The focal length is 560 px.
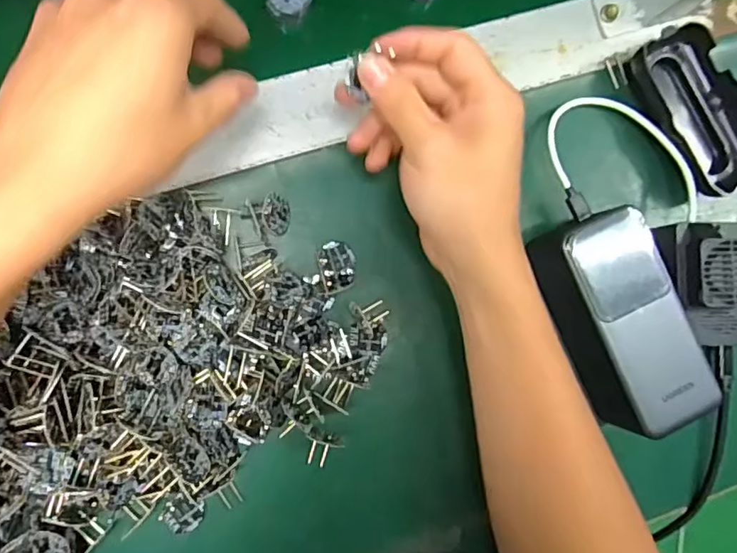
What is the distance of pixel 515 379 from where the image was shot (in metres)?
0.298

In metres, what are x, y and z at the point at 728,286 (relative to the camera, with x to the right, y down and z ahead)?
(0.213, 0.006, 0.338)

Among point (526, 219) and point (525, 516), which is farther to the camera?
point (526, 219)

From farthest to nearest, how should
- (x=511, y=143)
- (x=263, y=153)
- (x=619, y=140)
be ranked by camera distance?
1. (x=619, y=140)
2. (x=263, y=153)
3. (x=511, y=143)

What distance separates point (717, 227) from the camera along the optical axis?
35.1 cm

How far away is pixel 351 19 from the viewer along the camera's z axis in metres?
0.366

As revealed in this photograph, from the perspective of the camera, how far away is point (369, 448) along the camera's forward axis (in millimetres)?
352

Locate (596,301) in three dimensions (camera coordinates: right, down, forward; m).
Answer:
(0.129, 0.014, 0.322)

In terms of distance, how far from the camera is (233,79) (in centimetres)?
26.4

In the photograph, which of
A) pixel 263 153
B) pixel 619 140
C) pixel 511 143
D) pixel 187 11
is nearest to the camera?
pixel 187 11

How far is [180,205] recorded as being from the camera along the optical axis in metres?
0.328

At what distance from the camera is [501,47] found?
0.367 m

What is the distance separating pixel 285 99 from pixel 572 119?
0.190 metres

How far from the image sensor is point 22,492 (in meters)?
0.278

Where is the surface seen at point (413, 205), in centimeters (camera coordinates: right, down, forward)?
(2.3, -3.7, 29.2)

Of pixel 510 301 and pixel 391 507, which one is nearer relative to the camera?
pixel 510 301

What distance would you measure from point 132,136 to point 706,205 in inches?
14.39

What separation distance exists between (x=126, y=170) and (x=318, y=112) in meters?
0.162

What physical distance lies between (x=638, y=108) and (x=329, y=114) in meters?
0.206

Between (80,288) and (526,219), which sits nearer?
(80,288)

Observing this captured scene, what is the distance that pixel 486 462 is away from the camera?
32.5 centimetres

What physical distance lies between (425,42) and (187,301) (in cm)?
18.6

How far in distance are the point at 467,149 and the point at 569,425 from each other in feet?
0.492
